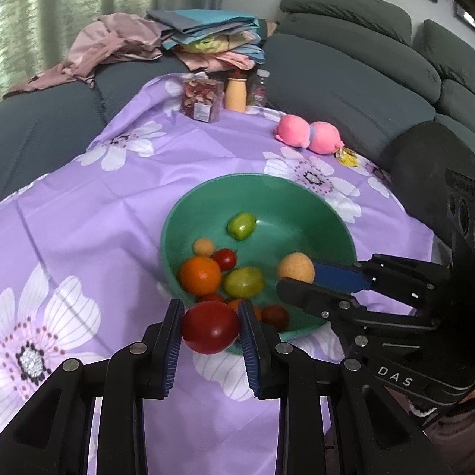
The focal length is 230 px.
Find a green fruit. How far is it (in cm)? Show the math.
Pixel: (242, 225)
Endpoints: (232, 237), (252, 213)
Span in pixels = sqrt((252 - 232)^2 + (237 - 213)^2) = 31 px
Physical span: about 4.3 cm
Depth = focal length * physical span / span in pixels = 230 * 4.3 / 31 = 31.9 cm
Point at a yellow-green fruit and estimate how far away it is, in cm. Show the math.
Pixel: (244, 282)
Endpoints: (222, 288), (264, 278)
Span in pixels = sqrt((264 - 222)^2 + (288 - 278)^2) = 43 px
Physical span: about 4.7 cm
Depth = focal length * physical span / span in pixels = 230 * 4.7 / 43 = 25.1 cm
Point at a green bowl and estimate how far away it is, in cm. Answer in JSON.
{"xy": [326, 214], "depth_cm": 25.3}
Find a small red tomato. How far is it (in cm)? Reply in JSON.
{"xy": [225, 259], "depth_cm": 26.7}
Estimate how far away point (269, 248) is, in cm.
30.0
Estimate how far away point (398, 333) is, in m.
0.084
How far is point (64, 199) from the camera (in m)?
0.347
